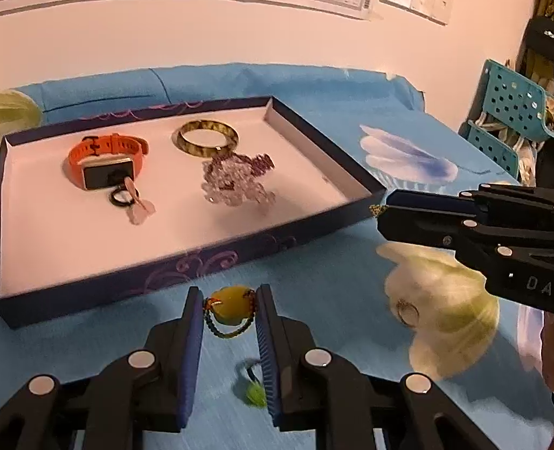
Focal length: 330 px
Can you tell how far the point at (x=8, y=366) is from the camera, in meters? The camera is 0.123m from the point at (x=8, y=366).
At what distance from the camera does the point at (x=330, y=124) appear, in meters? It's roughly 0.416m from the lens.
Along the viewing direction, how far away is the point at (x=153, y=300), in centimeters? Somewhere near 18.4cm.
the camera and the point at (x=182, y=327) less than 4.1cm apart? No.
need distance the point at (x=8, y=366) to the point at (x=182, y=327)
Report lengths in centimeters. That's roughly 12.7cm.
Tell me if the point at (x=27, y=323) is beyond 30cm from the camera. No.
